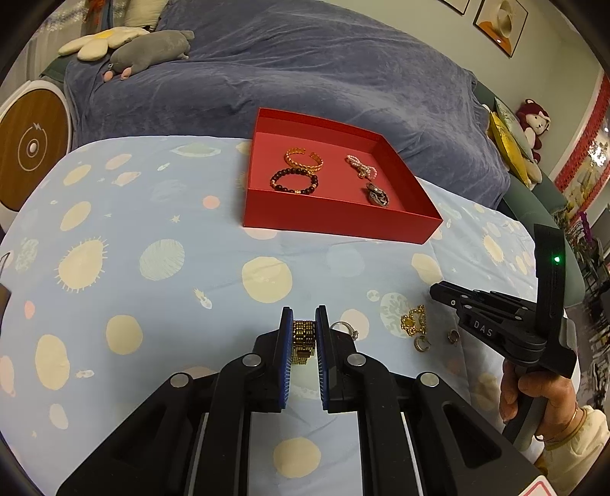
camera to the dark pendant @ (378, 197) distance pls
Estimated at 0.322 meters.
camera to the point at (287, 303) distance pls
Estimated at 0.200 meters.
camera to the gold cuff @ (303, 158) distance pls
Estimated at 0.352 meters.
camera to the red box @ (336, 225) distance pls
Estimated at 0.253 meters.
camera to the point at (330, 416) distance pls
Estimated at 0.149 meters.
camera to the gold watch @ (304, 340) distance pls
Estimated at 0.112 meters.
